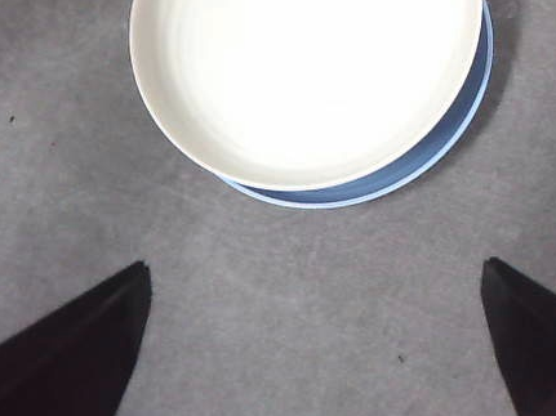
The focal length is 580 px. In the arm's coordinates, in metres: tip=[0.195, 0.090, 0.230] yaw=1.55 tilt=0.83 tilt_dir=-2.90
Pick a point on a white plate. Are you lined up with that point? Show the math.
White plate: at (307, 13)
Where the gripper would land if it went straight down: (422, 355)
Offset right in the image: about -0.054 m
Offset up in the image: about 0.200 m
Image right, in the arm's axes = (cos(yaw), sin(yaw)) = (cos(1.55), sin(1.55)) = (0.021, 1.000)
Image up, in the arm's axes = (-sin(yaw), cos(yaw)) = (-1.000, 0.021)
Move = offset right * image right + offset up * image up = -0.054 * (0.021, 1.000) + 0.200 * (-1.000, 0.021) = (-0.201, -0.050) m
Goal = tip + move = (0.195, 0.090) + (-0.201, -0.050) = (-0.006, 0.040) m
Distance to move = sqrt((-0.201)^2 + (-0.050)^2) = 0.207 m
Lined up (within 0.02 m)? 0.207 >= 0.02, so no
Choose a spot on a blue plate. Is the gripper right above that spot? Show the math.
Blue plate: at (461, 110)
Where the gripper would land if it went straight down: (422, 355)
Offset right in the image: about 0.033 m
Offset up in the image: about 0.128 m
Image right, in the arm's axes = (cos(yaw), sin(yaw)) = (cos(1.55), sin(1.55)) = (0.021, 1.000)
Image up, in the arm's axes = (-sin(yaw), cos(yaw)) = (-1.000, 0.021)
Move = offset right * image right + offset up * image up = 0.033 * (0.021, 1.000) + 0.128 * (-1.000, 0.021) = (-0.127, 0.036) m
Goal = tip + move = (0.195, 0.090) + (-0.127, 0.036) = (0.068, 0.126) m
Distance to move = sqrt((-0.127)^2 + 0.036^2) = 0.132 m
Lined up (within 0.02 m)? 0.132 >= 0.02, so no
